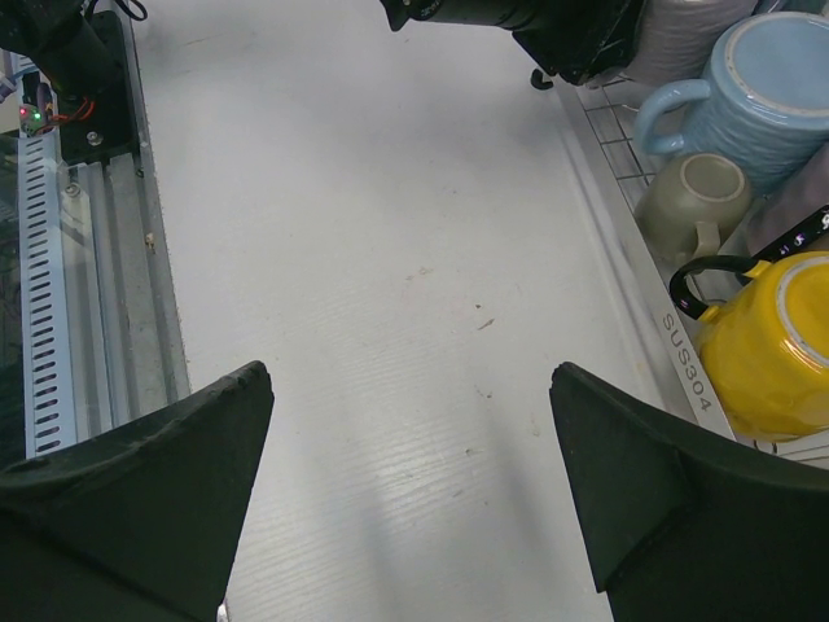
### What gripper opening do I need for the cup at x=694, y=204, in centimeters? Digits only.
6.0

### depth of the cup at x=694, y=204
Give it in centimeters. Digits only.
32.1

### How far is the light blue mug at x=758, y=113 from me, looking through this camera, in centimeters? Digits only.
30.6

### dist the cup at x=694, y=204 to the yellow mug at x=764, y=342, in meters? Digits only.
0.109

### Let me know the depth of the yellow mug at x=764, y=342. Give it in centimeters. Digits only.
25.2

